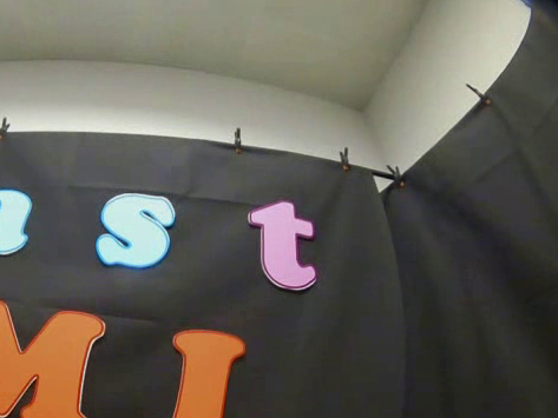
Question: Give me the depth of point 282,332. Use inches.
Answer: Point 282,332 sits about 33.8 inches away.

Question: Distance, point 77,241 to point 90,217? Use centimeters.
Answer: I'd say 8.9 centimeters.

